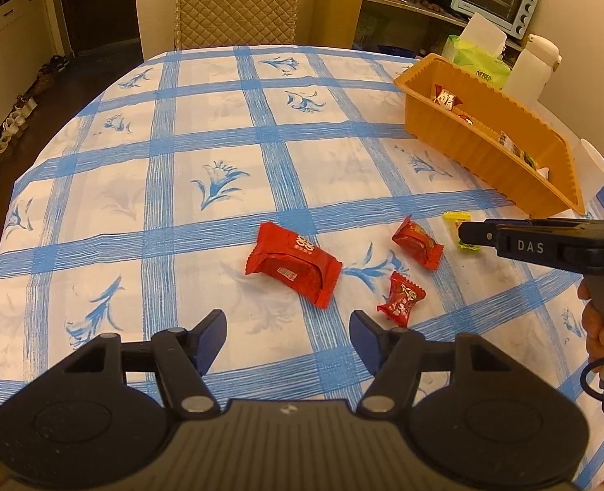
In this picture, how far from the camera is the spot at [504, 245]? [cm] Approx. 17.4 centimeters
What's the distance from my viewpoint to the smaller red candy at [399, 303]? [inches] Approx. 8.1 inches
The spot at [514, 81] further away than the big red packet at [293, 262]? Yes
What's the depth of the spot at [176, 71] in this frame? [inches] Approx. 14.6 inches
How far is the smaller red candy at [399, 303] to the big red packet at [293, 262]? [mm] Approx. 79 millimeters
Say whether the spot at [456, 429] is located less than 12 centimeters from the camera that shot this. Yes
